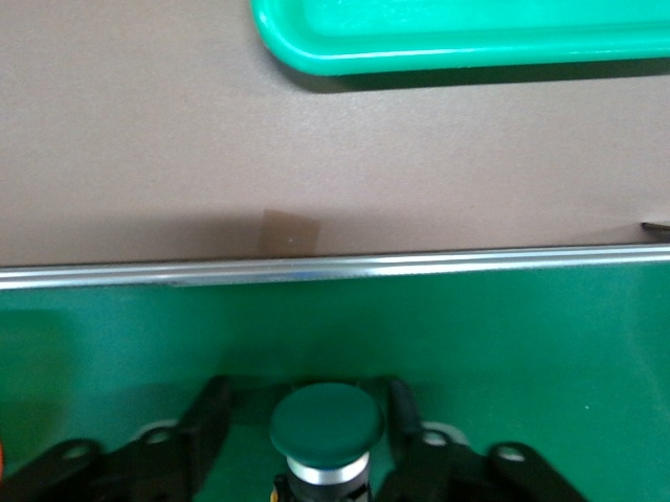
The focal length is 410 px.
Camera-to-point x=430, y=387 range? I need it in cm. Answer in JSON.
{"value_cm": 15}

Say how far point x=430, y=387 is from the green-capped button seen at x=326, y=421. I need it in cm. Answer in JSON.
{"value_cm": 4}

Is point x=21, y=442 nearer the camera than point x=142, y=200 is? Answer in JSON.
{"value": true}

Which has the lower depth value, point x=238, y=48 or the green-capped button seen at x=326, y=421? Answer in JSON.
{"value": "green-capped button seen at x=326, y=421"}

